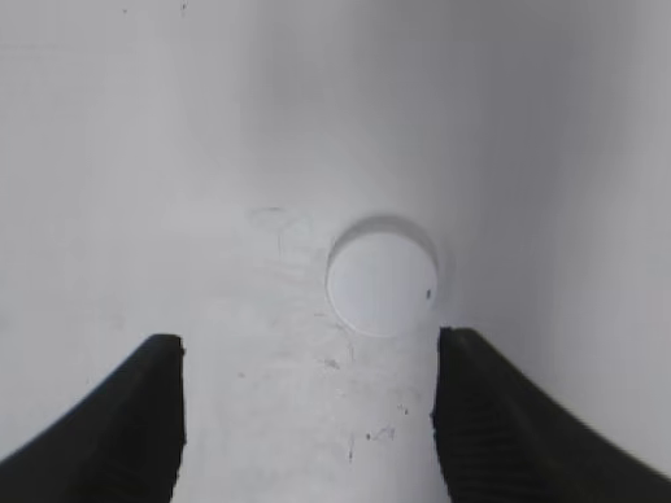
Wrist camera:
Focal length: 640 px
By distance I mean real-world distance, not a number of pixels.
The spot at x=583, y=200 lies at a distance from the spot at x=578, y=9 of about 6.2 cm.
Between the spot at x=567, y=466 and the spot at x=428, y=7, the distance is 16.7 cm.
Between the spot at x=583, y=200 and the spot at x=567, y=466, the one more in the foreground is the spot at x=567, y=466.
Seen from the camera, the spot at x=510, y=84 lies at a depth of 21.2 cm.
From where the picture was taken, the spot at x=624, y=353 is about 23.4 cm away.
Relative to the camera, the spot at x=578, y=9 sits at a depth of 20.4 cm.
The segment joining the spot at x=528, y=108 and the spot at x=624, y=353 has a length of 9.5 cm.
